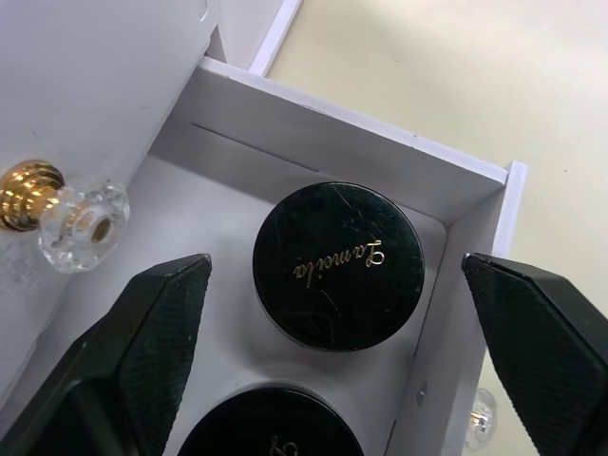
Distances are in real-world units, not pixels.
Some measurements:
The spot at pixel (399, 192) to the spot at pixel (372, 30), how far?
roughly 0.110 m
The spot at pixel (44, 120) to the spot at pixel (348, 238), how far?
roughly 0.073 m
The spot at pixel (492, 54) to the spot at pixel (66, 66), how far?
roughly 0.190 m
